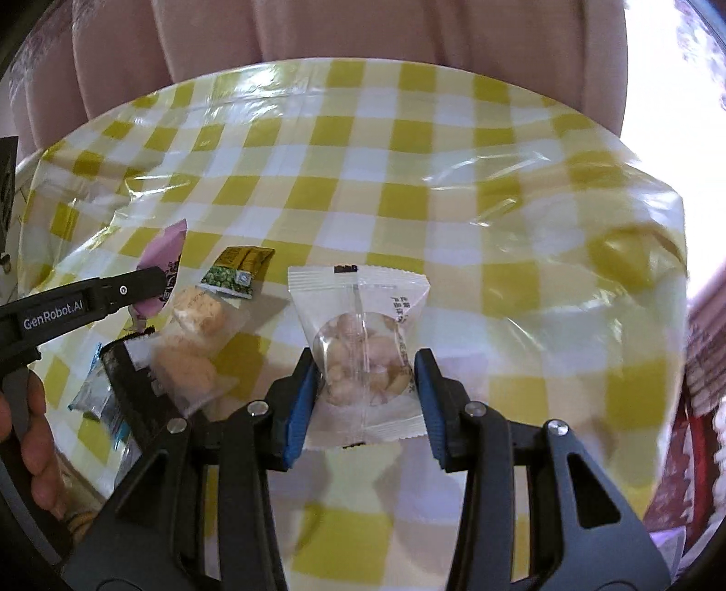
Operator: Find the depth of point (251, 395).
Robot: approximately 19.2cm
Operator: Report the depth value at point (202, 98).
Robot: approximately 37.9cm
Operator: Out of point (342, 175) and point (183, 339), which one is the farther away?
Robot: point (342, 175)
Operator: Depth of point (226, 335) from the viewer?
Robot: approximately 21.7cm
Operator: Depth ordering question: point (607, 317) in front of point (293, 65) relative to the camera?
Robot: yes
